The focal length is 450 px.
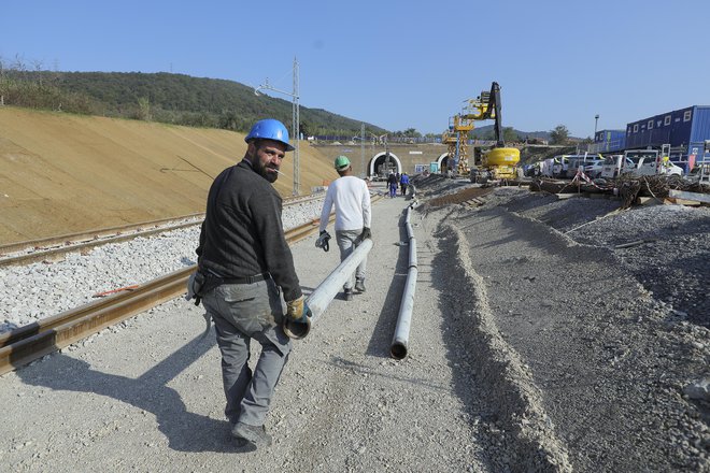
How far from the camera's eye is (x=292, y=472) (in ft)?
9.36

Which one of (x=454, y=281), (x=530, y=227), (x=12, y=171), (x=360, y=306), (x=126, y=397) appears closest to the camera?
(x=126, y=397)

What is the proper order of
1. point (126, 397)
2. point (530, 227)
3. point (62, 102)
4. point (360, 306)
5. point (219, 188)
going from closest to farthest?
point (219, 188) < point (126, 397) < point (360, 306) < point (530, 227) < point (62, 102)

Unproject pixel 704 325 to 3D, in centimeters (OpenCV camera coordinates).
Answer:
(321, 81, 414)

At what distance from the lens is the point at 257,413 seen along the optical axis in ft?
9.73

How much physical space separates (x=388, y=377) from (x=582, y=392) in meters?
1.58

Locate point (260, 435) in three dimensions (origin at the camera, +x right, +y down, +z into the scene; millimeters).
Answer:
(-625, 1325, 2994)

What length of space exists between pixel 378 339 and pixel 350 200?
2.02 metres

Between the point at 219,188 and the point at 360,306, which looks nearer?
the point at 219,188

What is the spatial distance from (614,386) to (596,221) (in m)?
6.89

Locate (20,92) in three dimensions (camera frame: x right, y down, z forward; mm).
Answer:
(-16816, -7230, 22703)

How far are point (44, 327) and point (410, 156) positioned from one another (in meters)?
67.0

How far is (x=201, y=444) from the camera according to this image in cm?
311

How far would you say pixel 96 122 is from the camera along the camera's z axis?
74.8 feet

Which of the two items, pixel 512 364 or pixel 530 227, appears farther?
pixel 530 227

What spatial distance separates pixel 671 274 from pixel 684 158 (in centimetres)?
3778

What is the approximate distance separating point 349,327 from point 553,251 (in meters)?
4.60

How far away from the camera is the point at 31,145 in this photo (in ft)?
52.7

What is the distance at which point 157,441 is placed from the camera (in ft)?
10.3

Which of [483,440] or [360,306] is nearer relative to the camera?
[483,440]

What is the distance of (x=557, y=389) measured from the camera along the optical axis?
3.65 metres

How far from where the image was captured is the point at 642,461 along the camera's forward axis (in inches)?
105

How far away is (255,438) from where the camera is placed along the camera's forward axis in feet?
9.66
